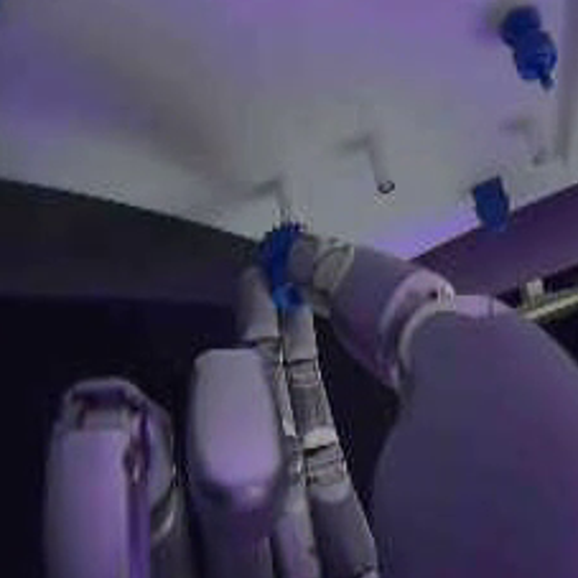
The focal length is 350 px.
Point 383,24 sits 91 millimetres from the camera.
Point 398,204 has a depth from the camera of 193 millimetres.
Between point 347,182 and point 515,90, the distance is 82 millimetres.
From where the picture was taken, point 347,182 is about 164 millimetres away.
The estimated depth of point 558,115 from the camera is 129 millimetres.
